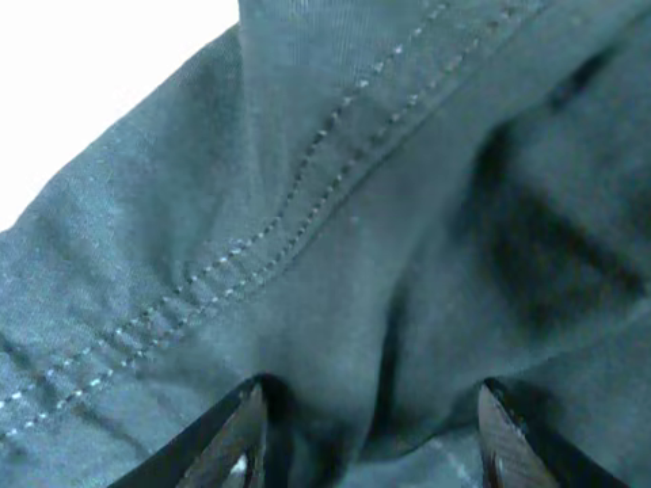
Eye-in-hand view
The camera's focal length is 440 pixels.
What is the two-direction offset between the gripper axis and the dark fabric at (433, 195)? Give it in inches.
It needs 0.5 inches right and 1.6 inches up.
Determine the axial distance between the fingertips and the dark fabric at (433, 195). Give it in inches.
About 0.7 inches, forward only.
